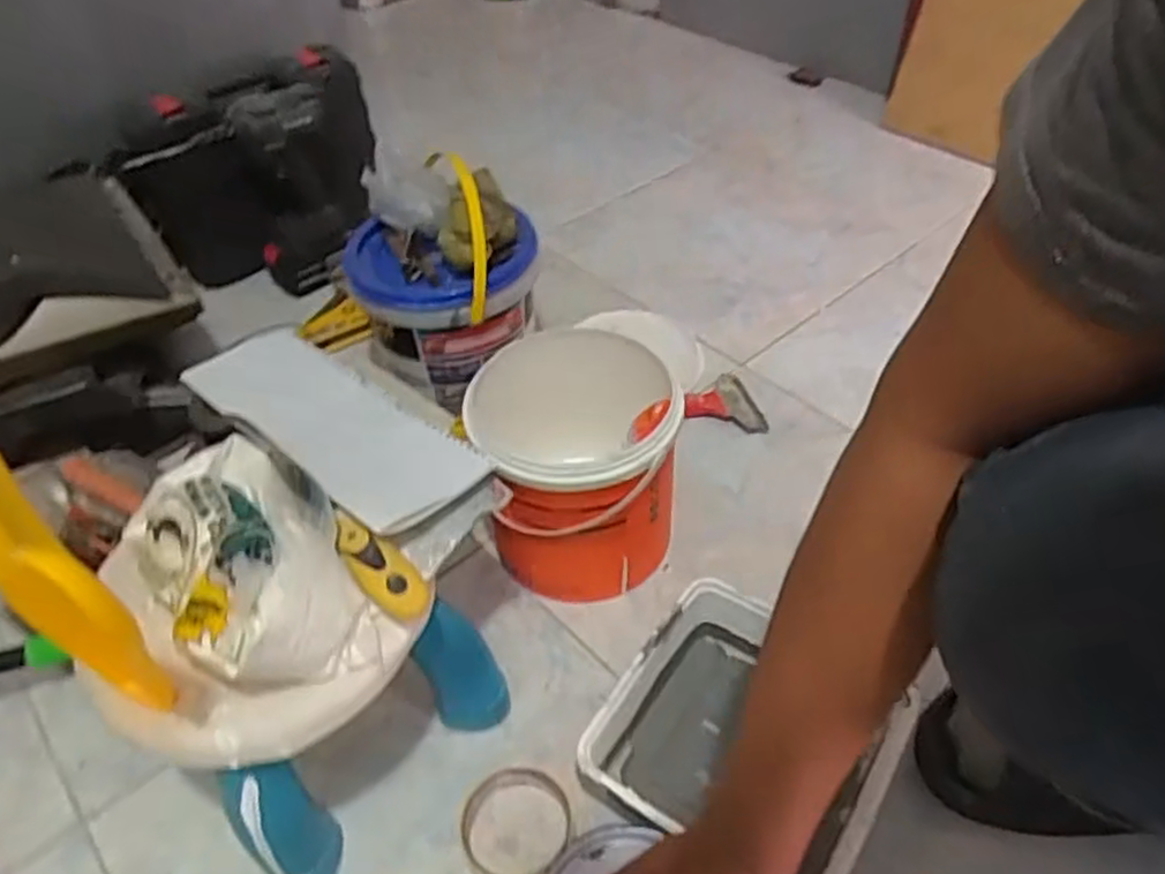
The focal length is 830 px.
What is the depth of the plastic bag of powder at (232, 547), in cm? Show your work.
Edge pixels: (139, 508), (345, 643)
Actual span ≈ 15.2 cm
Span in the image = √((345 − 139)² + (643 − 508)²) = 246 px
Distance from the camera = focal length × actual span / span in the image = 830 × 15.2 / 246 = 51.3 cm
